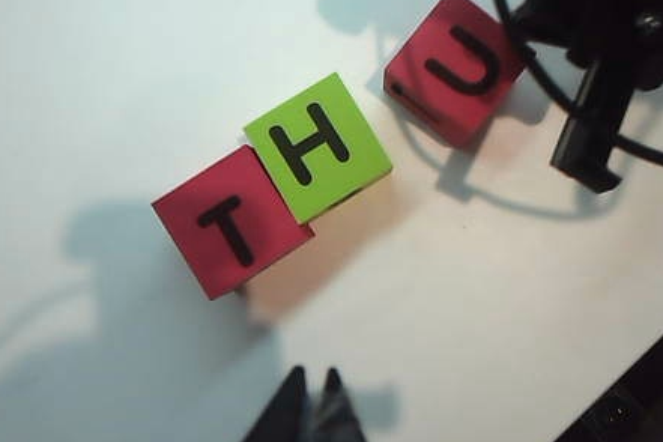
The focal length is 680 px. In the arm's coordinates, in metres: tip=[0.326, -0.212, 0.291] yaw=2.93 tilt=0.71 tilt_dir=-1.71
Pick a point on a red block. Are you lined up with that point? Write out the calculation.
Red block: pixel (227, 218)
Where the gripper would land if it went straight down: (386, 301)
Offset right in the image: about -0.070 m
Offset up in the image: about 0.036 m
Image right, in the arm's axes = (cos(yaw), sin(yaw)) = (cos(2.93), sin(2.93)) = (-0.978, 0.210)
Image up, in the arm's axes = (-sin(yaw), cos(yaw)) = (-0.210, -0.978)
Move = offset right * image right + offset up * image up = -0.070 * (-0.978, 0.210) + 0.036 * (-0.210, -0.978) = (0.061, -0.050) m
Goal = tip + move = (0.326, -0.212) + (0.061, -0.050) = (0.387, -0.262) m
Length of the move = sqrt(0.061^2 + (-0.050)^2) = 0.079 m
Lined up (within 0.02 m)? 0.079 >= 0.02, so no
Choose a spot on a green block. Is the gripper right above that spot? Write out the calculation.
Green block: pixel (317, 149)
Where the gripper would land if it went straight down: (386, 301)
Offset right in the image: about -0.031 m
Offset up in the image: about 0.069 m
Image right, in the arm's axes = (cos(yaw), sin(yaw)) = (cos(2.93), sin(2.93)) = (-0.978, 0.210)
Image up, in the arm's axes = (-sin(yaw), cos(yaw)) = (-0.210, -0.978)
Move = offset right * image right + offset up * image up = -0.031 * (-0.978, 0.210) + 0.069 * (-0.210, -0.978) = (0.016, -0.074) m
Goal = tip + move = (0.326, -0.212) + (0.016, -0.074) = (0.342, -0.286) m
Length of the move = sqrt(0.016^2 + (-0.074)^2) = 0.076 m
Lined up (within 0.02 m)? 0.076 >= 0.02, so no
